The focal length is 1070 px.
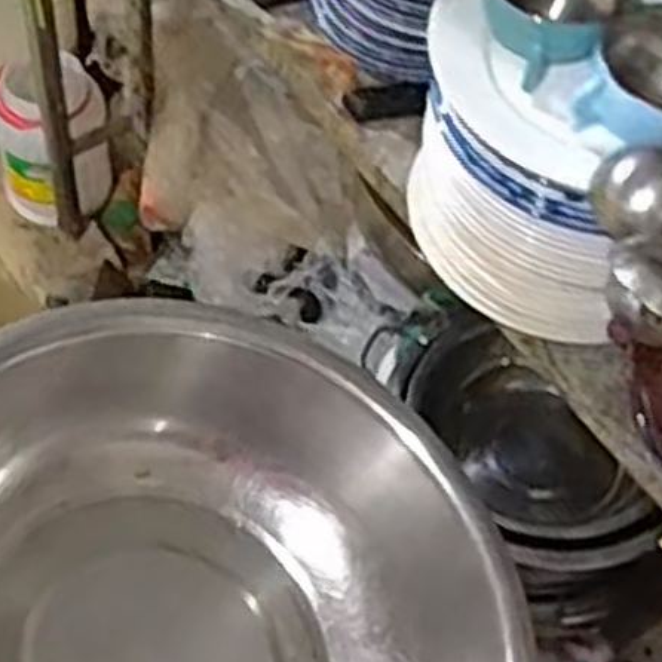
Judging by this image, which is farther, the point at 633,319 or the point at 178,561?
the point at 633,319

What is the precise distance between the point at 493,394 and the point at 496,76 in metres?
0.39

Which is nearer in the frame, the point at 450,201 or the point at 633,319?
the point at 633,319

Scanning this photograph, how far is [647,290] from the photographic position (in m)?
0.68

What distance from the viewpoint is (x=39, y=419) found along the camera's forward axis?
59.1 centimetres

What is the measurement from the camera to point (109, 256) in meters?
1.85

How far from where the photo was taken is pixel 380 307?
144.9cm

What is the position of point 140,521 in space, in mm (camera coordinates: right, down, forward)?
(-120, 120, 664)

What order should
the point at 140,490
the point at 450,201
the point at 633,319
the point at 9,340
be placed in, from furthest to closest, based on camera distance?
the point at 450,201, the point at 633,319, the point at 140,490, the point at 9,340

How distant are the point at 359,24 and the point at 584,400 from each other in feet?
1.42

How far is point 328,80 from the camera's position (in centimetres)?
112.2

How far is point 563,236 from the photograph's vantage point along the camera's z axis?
2.959ft

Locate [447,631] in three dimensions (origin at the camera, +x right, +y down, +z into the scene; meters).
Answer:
(0.066, 0.172, 0.613)

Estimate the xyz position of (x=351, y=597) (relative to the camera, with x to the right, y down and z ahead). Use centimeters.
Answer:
(1.2, 16.8, 67.4)

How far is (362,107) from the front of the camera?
1074 millimetres

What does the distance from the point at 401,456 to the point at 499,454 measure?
1.737 ft

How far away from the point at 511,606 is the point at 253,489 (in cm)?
17.8

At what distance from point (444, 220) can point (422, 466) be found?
369 millimetres

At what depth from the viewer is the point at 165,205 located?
1600 mm

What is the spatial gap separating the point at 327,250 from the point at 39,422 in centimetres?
91.0

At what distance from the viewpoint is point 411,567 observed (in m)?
0.64

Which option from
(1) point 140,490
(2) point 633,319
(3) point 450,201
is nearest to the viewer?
(1) point 140,490
